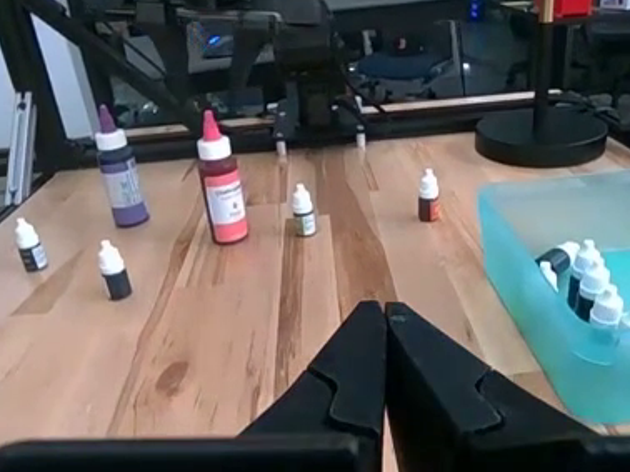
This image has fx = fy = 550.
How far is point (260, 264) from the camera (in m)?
0.47
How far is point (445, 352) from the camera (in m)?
0.08
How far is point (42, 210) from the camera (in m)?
0.63
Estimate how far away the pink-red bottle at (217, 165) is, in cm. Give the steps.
Real span: about 12.1 cm
Edge pixels: (207, 110), (232, 243)
Span in pixels = sqrt((232 - 207)^2 + (243 - 110)^2) = 135 px
Depth = focal length * real span / span in pixels = 550 * 12.1 / 135 = 49.3 cm
